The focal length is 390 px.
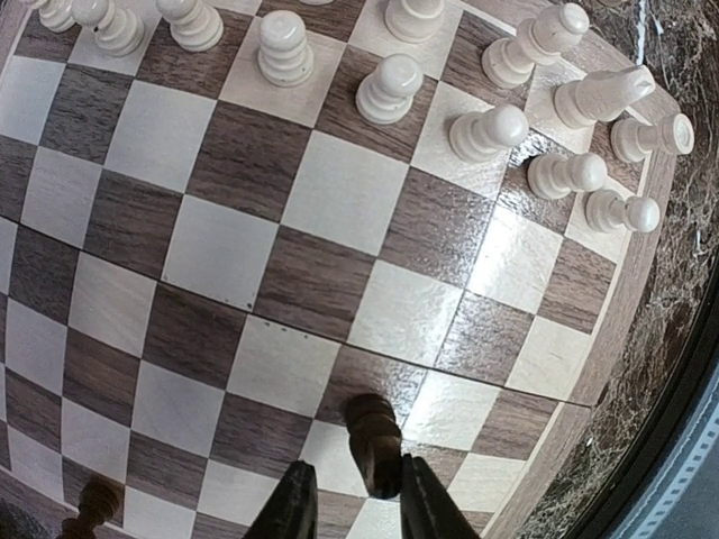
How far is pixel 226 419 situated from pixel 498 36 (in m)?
0.159

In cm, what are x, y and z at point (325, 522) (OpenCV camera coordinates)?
(-1.0, 9.9, 13.0)

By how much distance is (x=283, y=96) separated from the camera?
0.344ft

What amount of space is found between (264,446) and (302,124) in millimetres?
106

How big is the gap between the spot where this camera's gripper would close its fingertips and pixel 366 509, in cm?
5.5

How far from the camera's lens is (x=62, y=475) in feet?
0.380

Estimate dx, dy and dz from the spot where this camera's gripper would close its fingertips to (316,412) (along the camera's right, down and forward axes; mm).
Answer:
(-14, -7, 29)

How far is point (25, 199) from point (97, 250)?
0.122 feet

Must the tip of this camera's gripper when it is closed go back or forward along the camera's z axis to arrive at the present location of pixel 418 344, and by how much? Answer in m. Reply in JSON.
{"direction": "forward", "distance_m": 0.029}

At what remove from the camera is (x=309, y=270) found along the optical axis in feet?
0.374

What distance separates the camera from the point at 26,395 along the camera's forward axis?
4.31 inches

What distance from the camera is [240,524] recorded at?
127 mm

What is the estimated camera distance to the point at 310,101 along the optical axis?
106 mm

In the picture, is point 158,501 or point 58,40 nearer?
point 58,40

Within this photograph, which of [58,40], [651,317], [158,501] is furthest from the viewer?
[651,317]

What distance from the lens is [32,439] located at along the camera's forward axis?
11.2 cm

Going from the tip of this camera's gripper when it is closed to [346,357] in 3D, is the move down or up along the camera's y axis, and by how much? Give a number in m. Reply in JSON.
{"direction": "up", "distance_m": 0.027}

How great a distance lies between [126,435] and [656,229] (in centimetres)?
22.5

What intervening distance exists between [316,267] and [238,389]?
0.047 m

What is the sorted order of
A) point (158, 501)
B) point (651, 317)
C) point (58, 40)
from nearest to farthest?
point (58, 40)
point (158, 501)
point (651, 317)

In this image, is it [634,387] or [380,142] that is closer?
[380,142]

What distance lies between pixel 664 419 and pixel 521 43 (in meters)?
0.242

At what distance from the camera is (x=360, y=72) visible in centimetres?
10.6

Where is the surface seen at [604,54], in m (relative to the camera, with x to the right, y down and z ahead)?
(0.100, -0.085, 0.112)

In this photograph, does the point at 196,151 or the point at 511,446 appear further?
the point at 511,446

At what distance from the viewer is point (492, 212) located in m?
0.117

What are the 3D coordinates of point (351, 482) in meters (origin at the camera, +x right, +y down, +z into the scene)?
(0.000, 0.078, 0.128)
